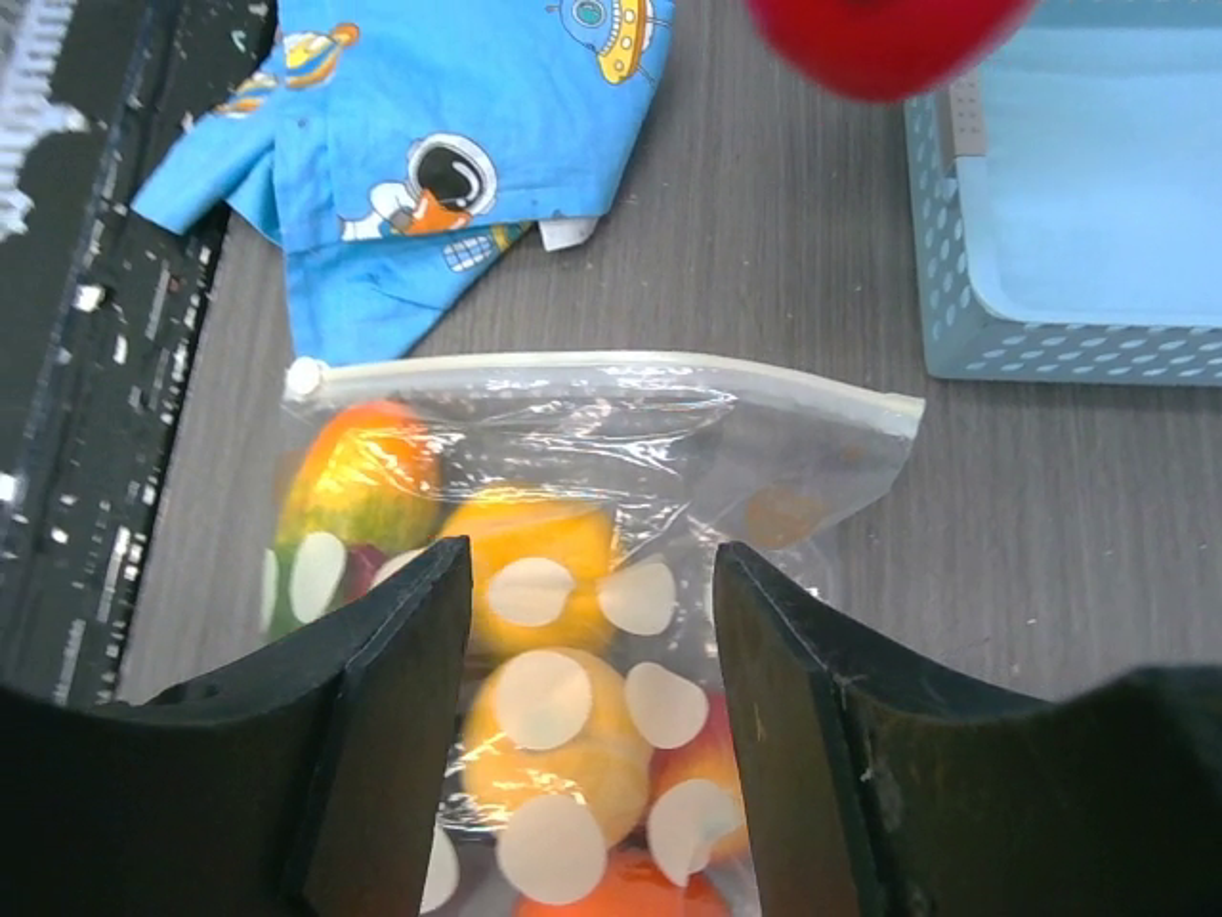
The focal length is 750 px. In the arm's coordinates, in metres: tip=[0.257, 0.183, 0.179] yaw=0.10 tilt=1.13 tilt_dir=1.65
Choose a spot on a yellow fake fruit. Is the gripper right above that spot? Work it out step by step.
Yellow fake fruit: at (545, 549)
Going straight down, the gripper lands at: (579, 599)
Error right in the picture ≈ -0.011 m
Error up in the picture ≈ 0.017 m
Picture right, in the arm's axes = (cos(yaw), sin(yaw)) = (cos(0.10), sin(0.10)) = (0.995, 0.100)
Picture up, in the arm's axes = (-sin(yaw), cos(yaw)) = (-0.100, 0.995)
Move = error right × picture right + error up × picture up = -0.011 × (0.995, 0.100) + 0.017 × (-0.100, 0.995) = (-0.013, 0.016) m
New position = tip + move = (0.257, 0.183) + (-0.013, 0.016) = (0.244, 0.199) m
Distance to move = √((-0.013)² + 0.016²) = 0.021 m
Lined up (within 0.02 m)? 0.021 ≥ 0.02, so no
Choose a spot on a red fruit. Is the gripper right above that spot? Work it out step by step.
Red fruit: at (871, 48)
Going straight down, the gripper lands at: (579, 599)
Error right in the picture ≈ 0.064 m
Error up in the picture ≈ 0.114 m
Picture right, in the arm's axes = (cos(yaw), sin(yaw)) = (cos(0.10), sin(0.10)) = (0.995, 0.100)
Picture up, in the arm's axes = (-sin(yaw), cos(yaw)) = (-0.100, 0.995)
Move = error right × picture right + error up × picture up = 0.064 × (0.995, 0.100) + 0.114 × (-0.100, 0.995) = (0.052, 0.120) m
New position = tip + move = (0.257, 0.183) + (0.052, 0.120) = (0.309, 0.303) m
Distance to move = √(0.052² + 0.120²) = 0.131 m
Lined up (within 0.02 m)? 0.131 ≥ 0.02, so no
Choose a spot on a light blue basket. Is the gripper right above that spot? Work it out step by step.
Light blue basket: at (1066, 163)
Going straight down, the gripper lands at: (579, 599)
Error right in the picture ≈ 0.234 m
Error up in the picture ≈ 0.213 m
Picture right, in the arm's axes = (cos(yaw), sin(yaw)) = (cos(0.10), sin(0.10)) = (0.995, 0.100)
Picture up, in the arm's axes = (-sin(yaw), cos(yaw)) = (-0.100, 0.995)
Move = error right × picture right + error up × picture up = 0.234 × (0.995, 0.100) + 0.213 × (-0.100, 0.995) = (0.212, 0.235) m
New position = tip + move = (0.257, 0.183) + (0.212, 0.235) = (0.469, 0.418) m
Distance to move = √(0.212² + 0.235²) = 0.316 m
Lined up (within 0.02 m)? 0.316 ≥ 0.02, so no
